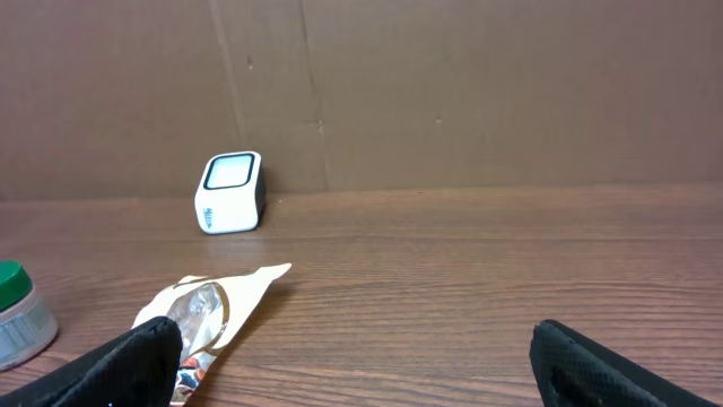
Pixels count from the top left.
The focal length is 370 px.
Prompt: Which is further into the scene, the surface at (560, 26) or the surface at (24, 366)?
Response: the surface at (560, 26)

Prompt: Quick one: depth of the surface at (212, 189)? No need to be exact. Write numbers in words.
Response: fifty-four centimetres

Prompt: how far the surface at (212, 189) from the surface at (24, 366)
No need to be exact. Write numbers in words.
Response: twenty-eight centimetres

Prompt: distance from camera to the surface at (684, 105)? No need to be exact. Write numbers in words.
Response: fifty centimetres

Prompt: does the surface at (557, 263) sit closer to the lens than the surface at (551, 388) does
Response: no

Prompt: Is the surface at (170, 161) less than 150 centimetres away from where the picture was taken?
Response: yes

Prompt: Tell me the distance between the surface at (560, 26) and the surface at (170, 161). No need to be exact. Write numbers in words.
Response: sixty-seven centimetres

